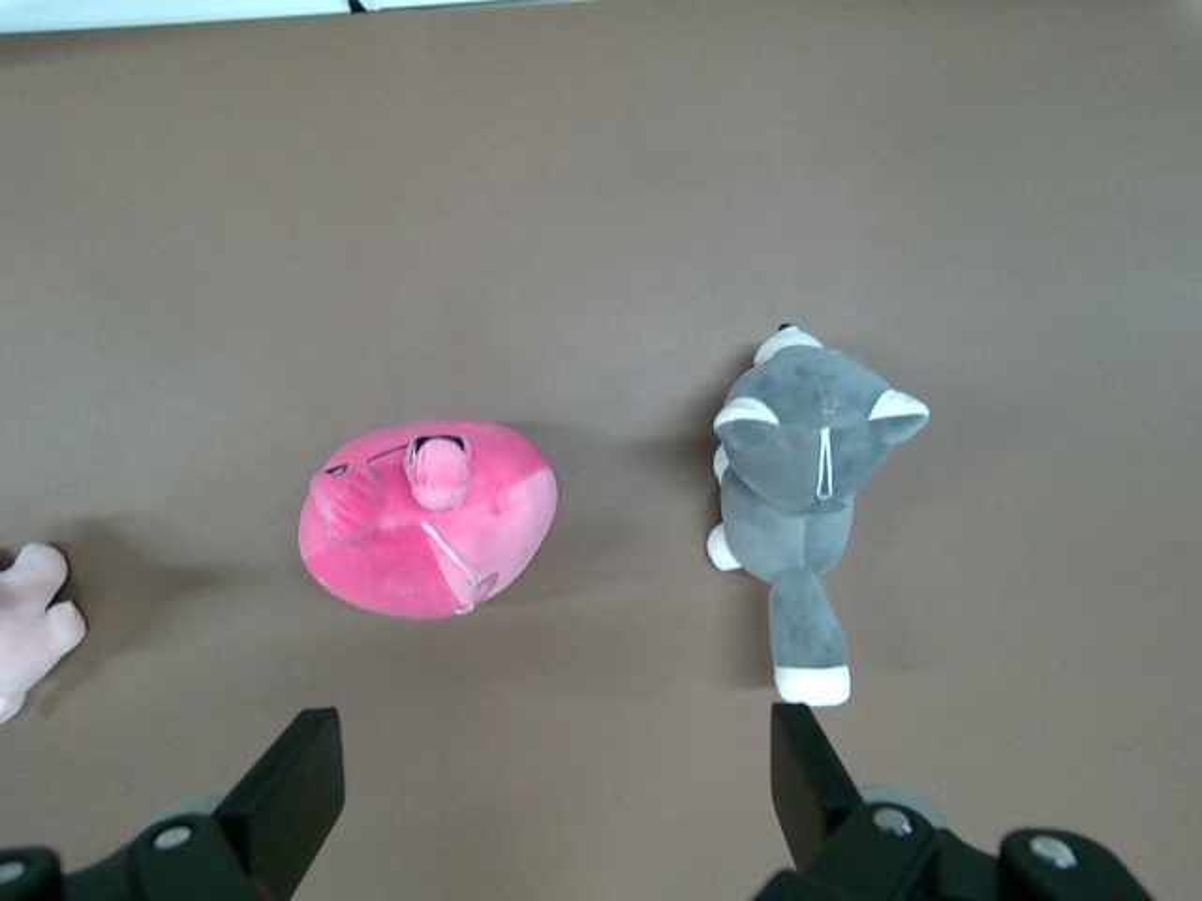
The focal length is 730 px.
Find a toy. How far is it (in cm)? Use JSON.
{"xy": [427, 515], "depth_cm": 46.0}
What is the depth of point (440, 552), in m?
0.476
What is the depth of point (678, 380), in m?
0.616
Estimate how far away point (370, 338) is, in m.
0.615
